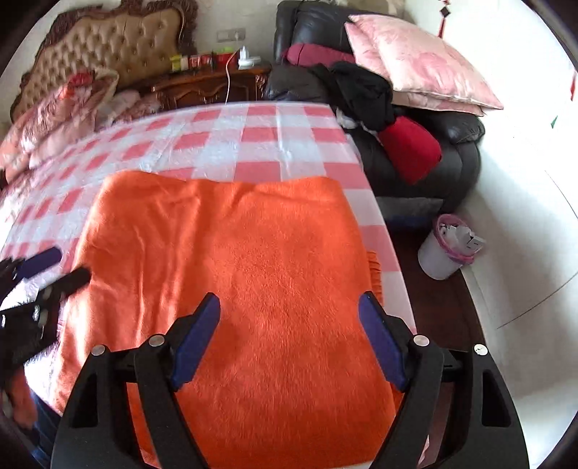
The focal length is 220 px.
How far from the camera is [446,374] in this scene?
0.056 meters

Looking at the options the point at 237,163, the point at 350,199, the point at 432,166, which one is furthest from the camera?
the point at 432,166

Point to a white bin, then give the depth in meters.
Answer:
[448, 249], 0.708 meters

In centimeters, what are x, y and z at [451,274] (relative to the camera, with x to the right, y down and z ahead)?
(78.7, 16.9, 87.4)

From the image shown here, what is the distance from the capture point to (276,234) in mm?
163

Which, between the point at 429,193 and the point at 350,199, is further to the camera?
the point at 429,193

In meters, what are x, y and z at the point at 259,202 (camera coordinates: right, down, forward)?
(-0.025, -0.031, 0.178)

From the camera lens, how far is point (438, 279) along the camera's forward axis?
0.850 metres

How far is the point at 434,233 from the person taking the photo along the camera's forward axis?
780 millimetres

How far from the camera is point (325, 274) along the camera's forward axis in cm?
14.4

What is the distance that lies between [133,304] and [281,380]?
122 millimetres

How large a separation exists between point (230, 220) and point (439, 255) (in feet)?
2.920

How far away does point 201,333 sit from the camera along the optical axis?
84mm

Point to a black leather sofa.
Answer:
(444, 159)

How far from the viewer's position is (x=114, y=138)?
350 mm

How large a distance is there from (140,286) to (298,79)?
731 millimetres

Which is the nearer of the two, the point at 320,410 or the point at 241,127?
the point at 320,410

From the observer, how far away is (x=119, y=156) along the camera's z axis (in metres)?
0.301

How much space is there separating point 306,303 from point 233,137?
0.946 ft
